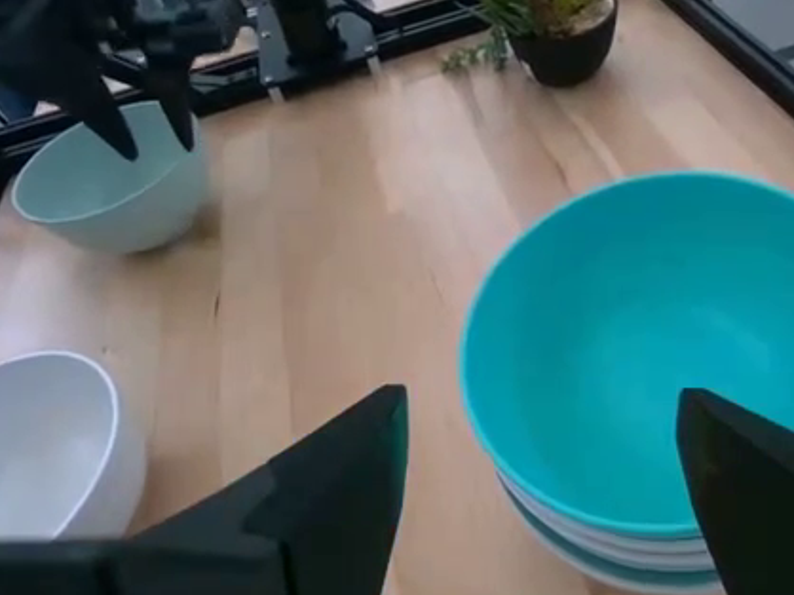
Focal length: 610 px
**What's the offset between my fingertips and the white bowl at column 14, row 455, per axis of my own frame?
[A] right 301mm, up 152mm and forward 218mm [B] right 301mm, down 152mm and forward 218mm [C] left 301mm, down 152mm and forward 218mm [D] left 301mm, up 152mm and forward 218mm**
[C] left 301mm, down 152mm and forward 218mm

**The gripper must shift which way to line up with the teal bowl at column 686, row 282, left or right?
[A] right [B] left**
[A] right

**Report the depth value at the teal bowl at column 686, row 282.
[A] 525mm [B] 277mm**
[B] 277mm

